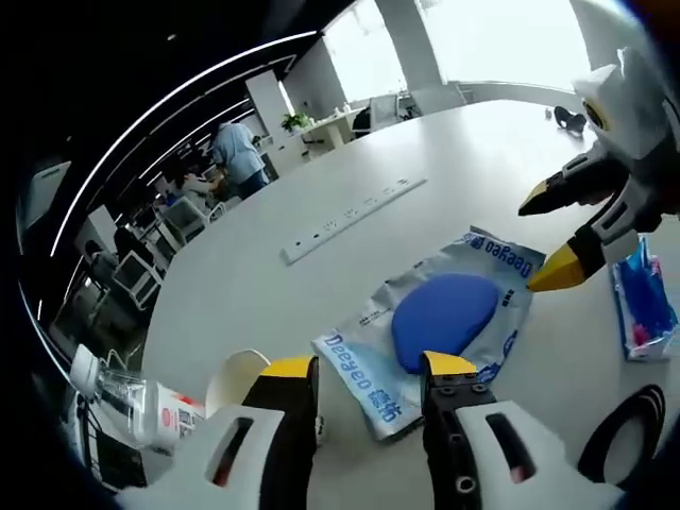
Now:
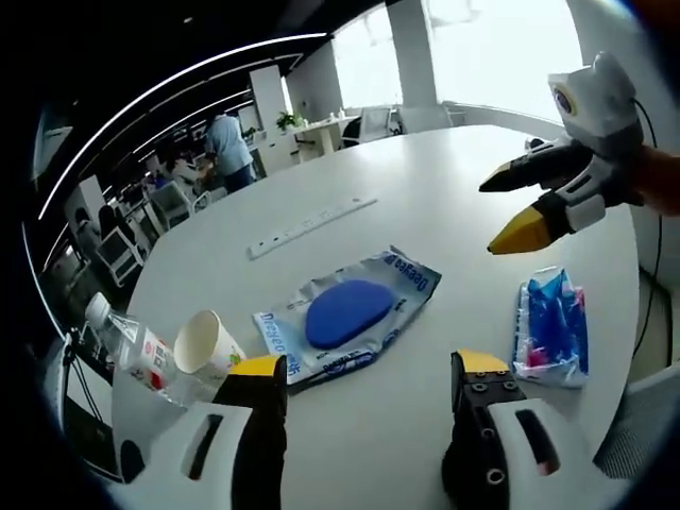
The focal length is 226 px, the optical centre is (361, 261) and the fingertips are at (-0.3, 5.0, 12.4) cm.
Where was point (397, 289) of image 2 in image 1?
[498, 279]
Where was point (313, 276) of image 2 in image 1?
[385, 277]
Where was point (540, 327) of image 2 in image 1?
[635, 303]
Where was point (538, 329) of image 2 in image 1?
[634, 306]
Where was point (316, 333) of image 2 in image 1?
[411, 353]
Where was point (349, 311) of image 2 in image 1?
[447, 316]
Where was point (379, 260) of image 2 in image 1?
[465, 246]
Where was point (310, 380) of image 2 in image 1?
[418, 422]
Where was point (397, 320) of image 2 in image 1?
[512, 318]
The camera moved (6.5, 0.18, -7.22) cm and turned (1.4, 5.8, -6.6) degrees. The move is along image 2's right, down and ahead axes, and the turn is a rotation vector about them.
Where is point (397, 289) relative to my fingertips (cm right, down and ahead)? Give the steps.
In image 1: (498, 279)
Lens distortion: too large to triangulate
Depth by eye: about 27.3 cm
Right of the camera = (x - centre x) * depth / focal length = (397 - 361) * 27.3 / 226 = 4.3 cm
Down from the camera = (y - centre y) * depth / focal length = (289 - 261) * 27.3 / 226 = 3.4 cm
From the fingertips = (right, down, depth) - fingertips = (4.3, 3.4, 27.3) - (-0.3, 5.0, 12.4) = (4.6, -1.6, 14.9) cm
Between the fingers? no
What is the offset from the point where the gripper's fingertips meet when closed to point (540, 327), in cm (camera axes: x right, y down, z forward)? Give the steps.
In image 1: (635, 303)
Lens distortion: too large to triangulate
Depth by eye: about 18.6 cm
Right of the camera: about 20.0 cm
Down from the camera: about 7.4 cm
From the fingertips = (right, down, depth) - fingertips = (20.0, 7.4, 18.6) - (-0.3, 5.0, 12.4) = (20.3, 2.4, 6.2) cm
Between the fingers? no
